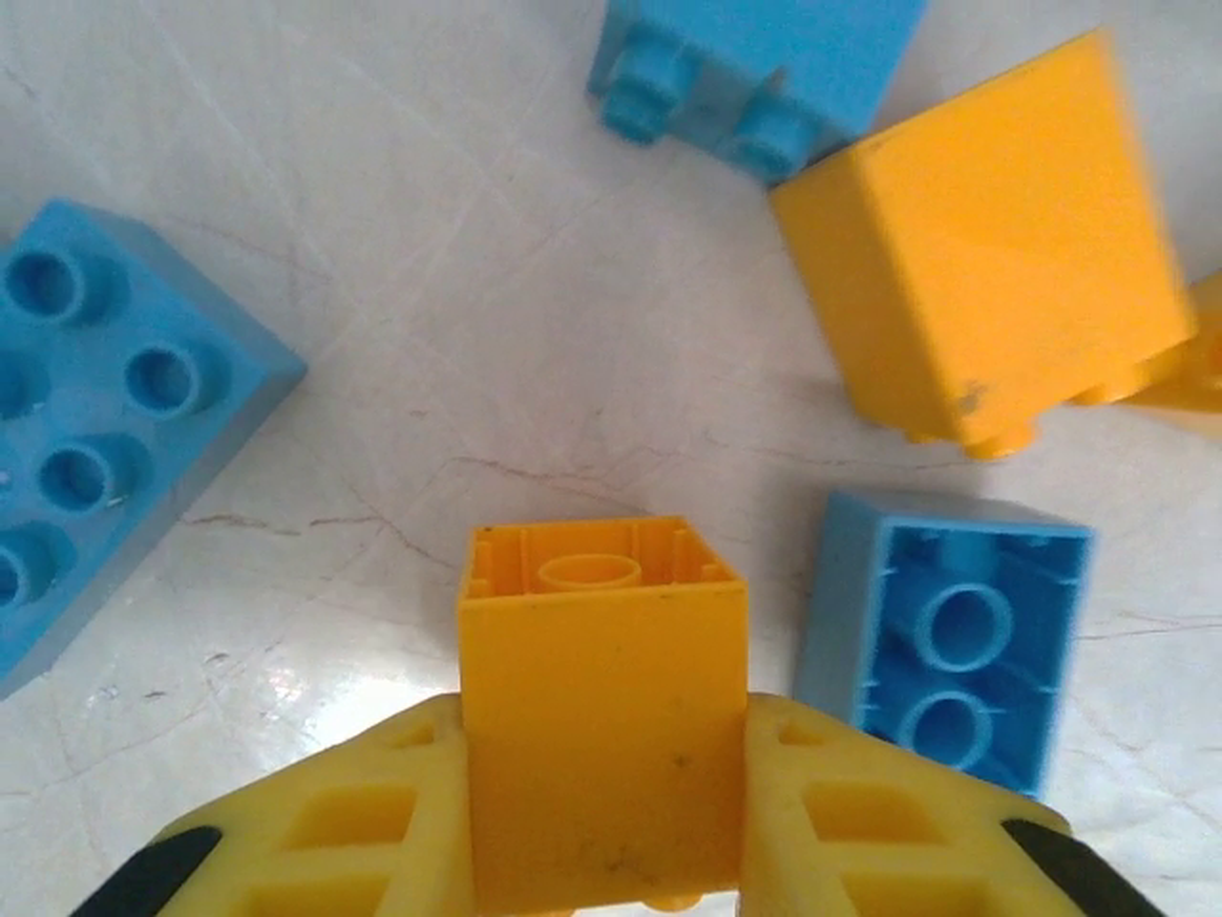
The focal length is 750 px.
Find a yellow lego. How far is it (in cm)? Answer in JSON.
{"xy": [982, 253], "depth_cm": 8.7}
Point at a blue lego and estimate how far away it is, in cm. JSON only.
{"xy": [944, 602], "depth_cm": 11.1}
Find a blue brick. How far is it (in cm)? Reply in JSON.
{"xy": [770, 85], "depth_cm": 8.1}
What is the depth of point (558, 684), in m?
0.078
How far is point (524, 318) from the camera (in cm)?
11.3
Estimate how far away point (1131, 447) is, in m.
0.126
